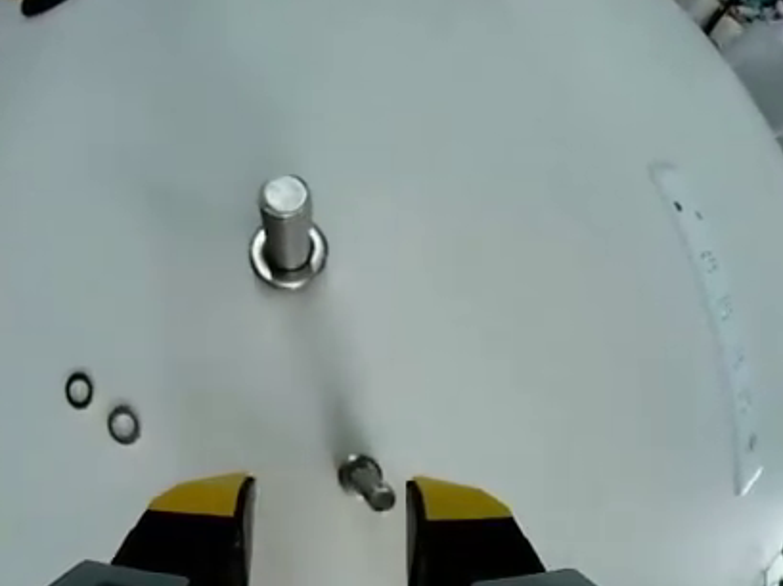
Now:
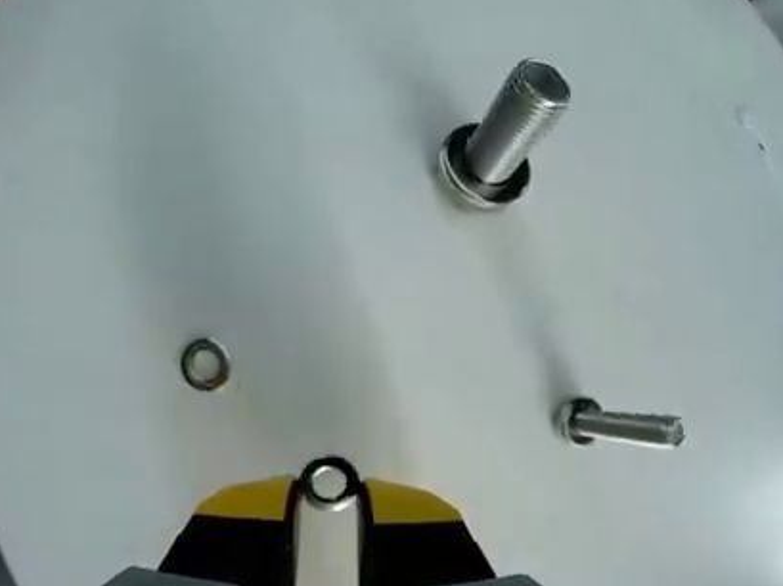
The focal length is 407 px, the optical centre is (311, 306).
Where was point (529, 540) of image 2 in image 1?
[325, 564]
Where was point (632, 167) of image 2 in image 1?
[479, 247]
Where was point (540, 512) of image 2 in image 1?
[334, 542]
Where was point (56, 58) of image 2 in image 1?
[19, 134]
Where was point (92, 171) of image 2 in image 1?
[33, 241]
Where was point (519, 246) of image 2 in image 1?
[329, 323]
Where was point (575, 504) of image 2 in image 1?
[371, 542]
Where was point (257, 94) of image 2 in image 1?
[148, 191]
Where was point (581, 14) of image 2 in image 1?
[473, 91]
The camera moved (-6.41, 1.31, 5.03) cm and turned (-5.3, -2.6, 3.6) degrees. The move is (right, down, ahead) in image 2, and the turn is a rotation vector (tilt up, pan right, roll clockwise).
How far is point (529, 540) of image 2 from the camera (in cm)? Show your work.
Same point in image 1: (325, 564)
Lens distortion: too large to triangulate
Estimated depth ~ 12.4 cm
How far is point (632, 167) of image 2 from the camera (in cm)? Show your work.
Same point in image 1: (479, 247)
Lens distortion: too large to triangulate
Estimated depth ~ 15.0 cm
